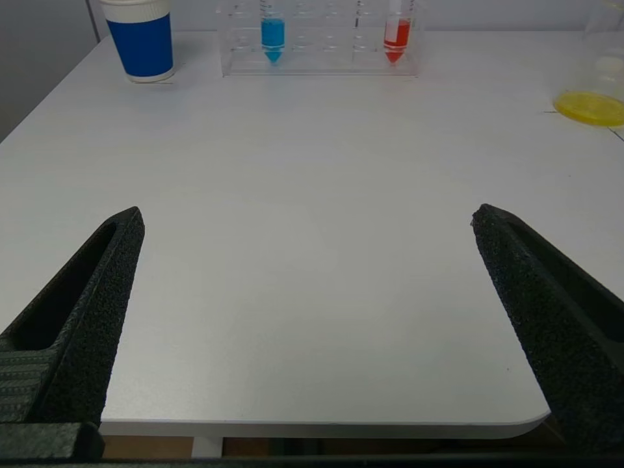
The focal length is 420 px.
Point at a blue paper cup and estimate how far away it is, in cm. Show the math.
Pixel: (142, 65)
Edge pixels: (114, 41), (171, 38)
Size in the image = √((171 - 114)² + (41 - 38)²) = 57 px
Real size ≈ 6.4 cm
Depth = focal length · real size / size in the image = 420 · 6.4 / 57 = 47.2 cm
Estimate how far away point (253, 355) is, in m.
0.24
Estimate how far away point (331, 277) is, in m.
0.28
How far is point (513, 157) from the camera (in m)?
0.38
